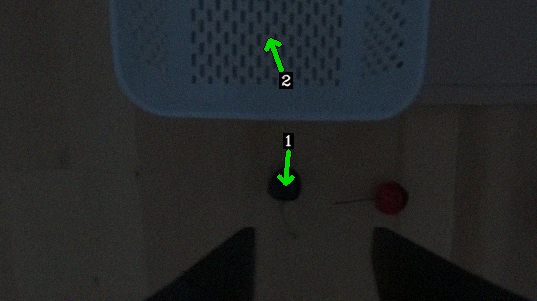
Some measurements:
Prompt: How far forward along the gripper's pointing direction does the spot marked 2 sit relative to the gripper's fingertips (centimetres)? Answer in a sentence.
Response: For the fingertips to be even with the spot marked 2, the arm must advance 16.6 cm.

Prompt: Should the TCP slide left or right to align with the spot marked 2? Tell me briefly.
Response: Measured against the claw, the spot marked 2 lies left.

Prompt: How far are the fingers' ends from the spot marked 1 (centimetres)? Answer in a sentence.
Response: The Euclidean distance from the gripper fingertips to the spot marked 1 is 14.7 cm.

